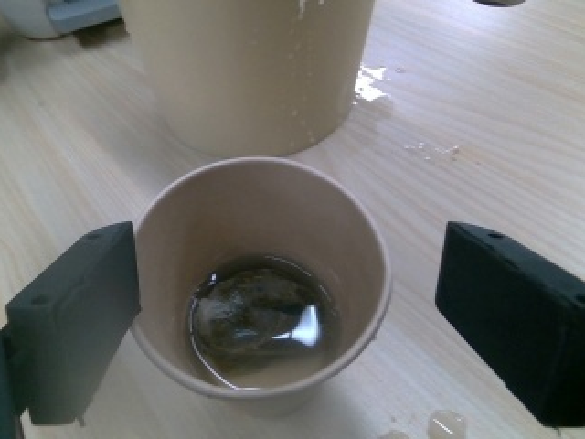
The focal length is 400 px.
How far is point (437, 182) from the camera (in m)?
0.225
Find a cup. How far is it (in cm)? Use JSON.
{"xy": [253, 59], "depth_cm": 18.8}
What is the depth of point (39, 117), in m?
0.291
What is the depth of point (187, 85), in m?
0.214
